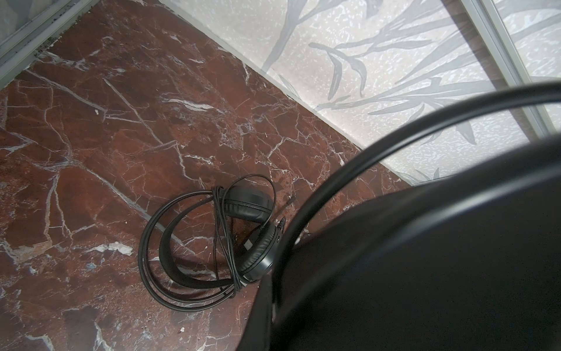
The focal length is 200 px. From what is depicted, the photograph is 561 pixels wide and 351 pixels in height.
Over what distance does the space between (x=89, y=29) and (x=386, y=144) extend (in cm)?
53.9

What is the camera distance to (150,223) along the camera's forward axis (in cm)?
29.9

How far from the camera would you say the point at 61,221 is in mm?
281

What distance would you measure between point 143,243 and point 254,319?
30.1 cm

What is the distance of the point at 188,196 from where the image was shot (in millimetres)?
352

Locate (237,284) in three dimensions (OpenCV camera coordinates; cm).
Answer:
(-6.9, 16.8, 32.3)

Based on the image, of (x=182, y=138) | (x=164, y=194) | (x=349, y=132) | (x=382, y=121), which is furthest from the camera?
(x=349, y=132)

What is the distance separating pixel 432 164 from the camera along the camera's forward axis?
30.17 inches

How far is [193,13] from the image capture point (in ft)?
1.597

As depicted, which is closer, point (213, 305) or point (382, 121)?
point (213, 305)

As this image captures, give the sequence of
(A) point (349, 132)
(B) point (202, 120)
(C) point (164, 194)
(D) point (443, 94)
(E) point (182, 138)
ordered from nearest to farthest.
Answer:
(C) point (164, 194) < (E) point (182, 138) < (B) point (202, 120) < (D) point (443, 94) < (A) point (349, 132)

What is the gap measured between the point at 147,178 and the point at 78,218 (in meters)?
0.103

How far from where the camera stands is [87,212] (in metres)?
0.296

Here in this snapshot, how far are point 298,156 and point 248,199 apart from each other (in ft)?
0.834

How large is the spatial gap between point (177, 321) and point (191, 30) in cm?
56.9

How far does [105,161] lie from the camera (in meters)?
0.323

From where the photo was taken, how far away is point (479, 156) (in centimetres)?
67.9

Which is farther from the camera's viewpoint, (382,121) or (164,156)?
(382,121)

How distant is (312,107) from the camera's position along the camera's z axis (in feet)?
2.146

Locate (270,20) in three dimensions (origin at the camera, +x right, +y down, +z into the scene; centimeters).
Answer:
(-2.3, -34.4, 47.0)

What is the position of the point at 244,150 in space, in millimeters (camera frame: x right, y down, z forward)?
(-82, -54, 465)

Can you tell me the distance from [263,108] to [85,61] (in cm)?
34.9

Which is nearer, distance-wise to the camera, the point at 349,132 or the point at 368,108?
the point at 368,108
